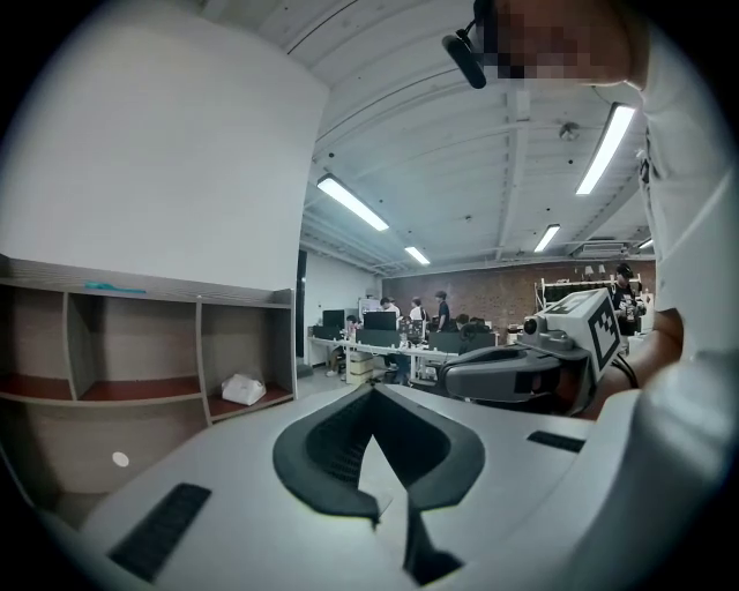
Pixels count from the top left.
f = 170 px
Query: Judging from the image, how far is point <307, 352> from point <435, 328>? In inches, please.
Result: Around 114.4 in.
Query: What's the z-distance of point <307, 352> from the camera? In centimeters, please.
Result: Around 350.2 cm.
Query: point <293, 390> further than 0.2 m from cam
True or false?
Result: True.
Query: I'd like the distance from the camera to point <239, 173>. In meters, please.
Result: Around 0.467 m.
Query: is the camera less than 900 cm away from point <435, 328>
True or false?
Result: True.
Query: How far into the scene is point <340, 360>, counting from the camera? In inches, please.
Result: Around 138.6 in.
